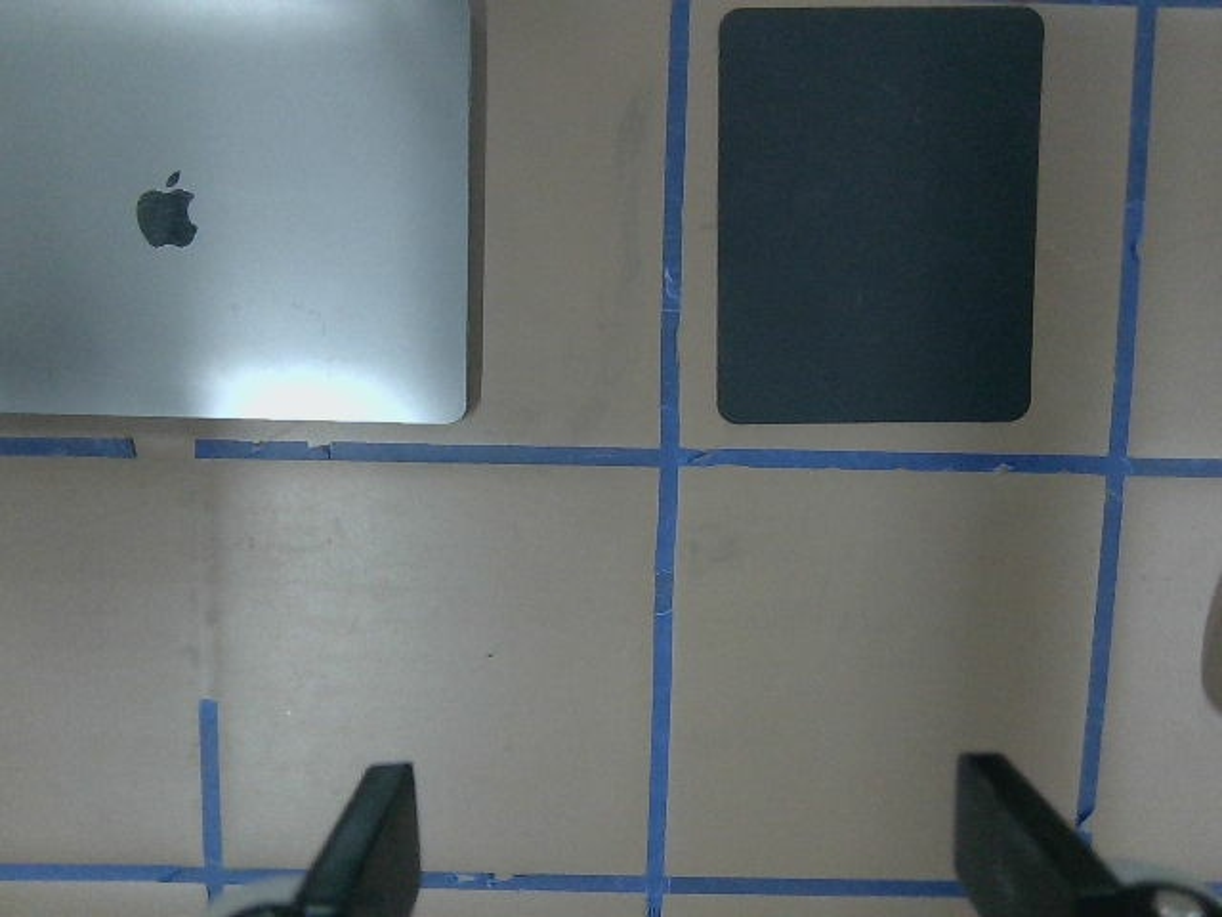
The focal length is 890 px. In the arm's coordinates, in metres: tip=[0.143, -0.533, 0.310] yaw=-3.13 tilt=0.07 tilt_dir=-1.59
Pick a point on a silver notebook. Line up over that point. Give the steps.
Silver notebook: pixel (235, 172)
Spot straight below the gripper: (638, 543)
Gap right in the image ≈ -0.199 m
Gap up in the image ≈ 0.195 m
Image right, in the arm's axes = (cos(yaw), sin(yaw)) = (cos(-3.13), sin(-3.13)) = (-1.000, -0.012)
Image up, in the arm's axes = (-sin(yaw), cos(yaw)) = (0.012, -1.000)
Move = gap right · image right + gap up · image up = -0.199 · (-1.000, -0.012) + 0.195 · (0.012, -1.000) = (0.201, -0.193) m
Target = tip + move = (0.143, -0.533) + (0.201, -0.193) = (0.344, -0.726) m
Distance to move = √(0.201² + (-0.193)²) = 0.279 m
Lined up to begin with (within 0.02 m)? 0.279 ≥ 0.02, so no
